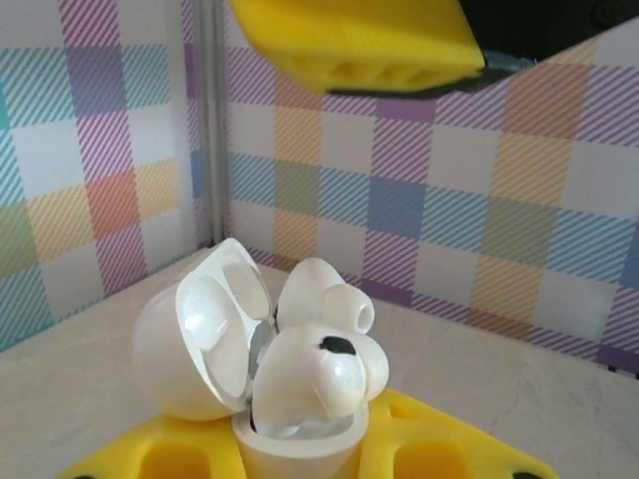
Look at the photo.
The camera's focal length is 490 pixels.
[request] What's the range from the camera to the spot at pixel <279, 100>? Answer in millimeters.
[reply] Maybe 791 millimetres.
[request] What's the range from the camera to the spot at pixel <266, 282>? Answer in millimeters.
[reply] Maybe 768 millimetres.
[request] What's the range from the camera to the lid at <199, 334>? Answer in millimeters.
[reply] Maybe 70 millimetres.
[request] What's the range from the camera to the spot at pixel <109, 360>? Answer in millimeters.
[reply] Maybe 572 millimetres.
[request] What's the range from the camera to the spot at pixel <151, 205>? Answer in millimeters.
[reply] Maybe 785 millimetres.
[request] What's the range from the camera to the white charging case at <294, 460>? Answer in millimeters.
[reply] Maybe 64 millimetres.
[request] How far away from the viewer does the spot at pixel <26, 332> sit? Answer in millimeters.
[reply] It's about 626 millimetres away.
